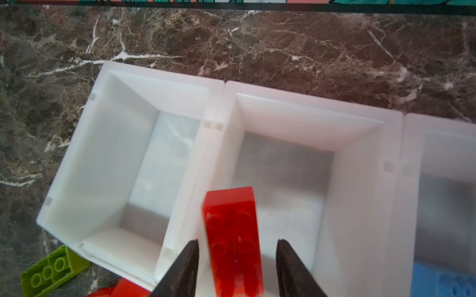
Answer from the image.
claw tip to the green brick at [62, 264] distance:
9 inches
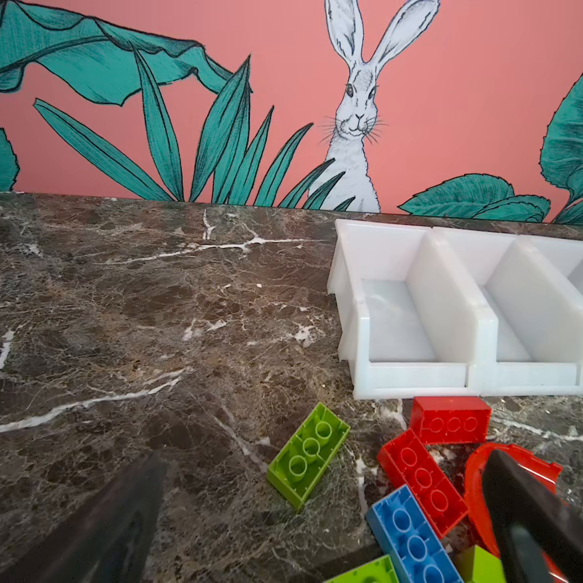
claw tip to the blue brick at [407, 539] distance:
7 inches
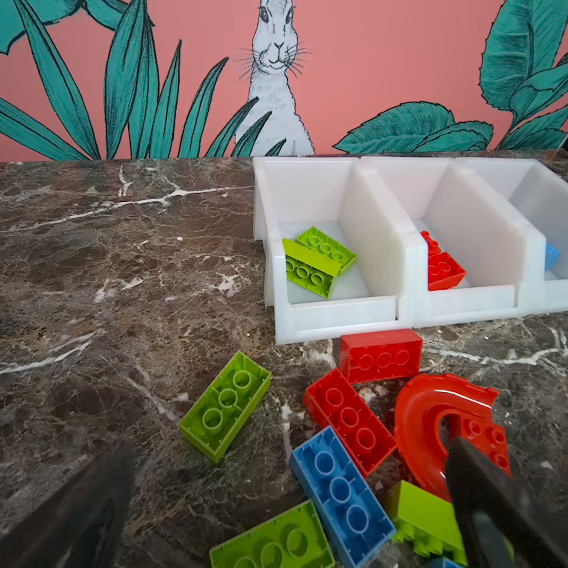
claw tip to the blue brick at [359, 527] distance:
5 inches
